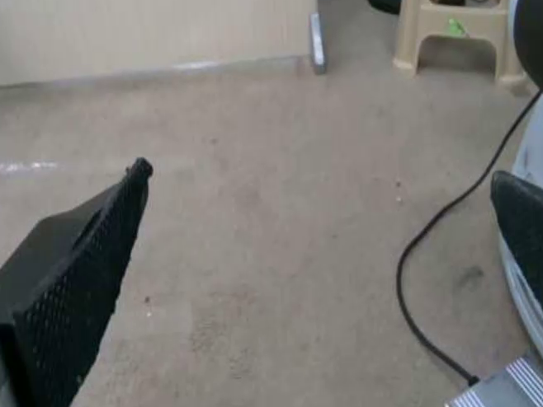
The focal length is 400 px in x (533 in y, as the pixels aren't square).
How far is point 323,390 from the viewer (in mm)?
527

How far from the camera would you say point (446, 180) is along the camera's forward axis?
814 millimetres

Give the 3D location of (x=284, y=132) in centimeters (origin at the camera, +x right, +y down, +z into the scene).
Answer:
(3.4, -13.4, 101.1)

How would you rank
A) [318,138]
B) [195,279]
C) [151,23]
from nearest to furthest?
1. [195,279]
2. [318,138]
3. [151,23]

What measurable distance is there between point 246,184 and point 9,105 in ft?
2.854

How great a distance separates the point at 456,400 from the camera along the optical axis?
0.444m

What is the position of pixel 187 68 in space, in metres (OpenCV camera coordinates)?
(-0.273, -0.334, 1.336)

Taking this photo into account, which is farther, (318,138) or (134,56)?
(134,56)

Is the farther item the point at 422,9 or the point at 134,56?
the point at 134,56

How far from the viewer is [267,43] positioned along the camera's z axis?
1.313 meters

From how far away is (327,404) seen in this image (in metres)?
0.513

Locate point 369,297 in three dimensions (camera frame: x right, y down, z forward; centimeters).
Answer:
(15.4, 11.0, 62.5)

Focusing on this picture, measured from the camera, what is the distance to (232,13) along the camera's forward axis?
1.273 meters

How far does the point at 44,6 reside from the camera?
1.252 meters

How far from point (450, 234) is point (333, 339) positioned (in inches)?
11.06

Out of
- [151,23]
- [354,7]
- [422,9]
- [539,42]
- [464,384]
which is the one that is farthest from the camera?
[354,7]

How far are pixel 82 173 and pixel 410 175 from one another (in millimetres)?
749

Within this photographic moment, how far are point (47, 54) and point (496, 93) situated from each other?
136.5 centimetres

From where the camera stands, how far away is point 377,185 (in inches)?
32.41

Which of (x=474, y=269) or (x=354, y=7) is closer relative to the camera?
(x=474, y=269)

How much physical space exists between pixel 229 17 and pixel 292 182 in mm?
611

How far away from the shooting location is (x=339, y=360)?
555 millimetres

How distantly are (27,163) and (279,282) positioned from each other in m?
0.724
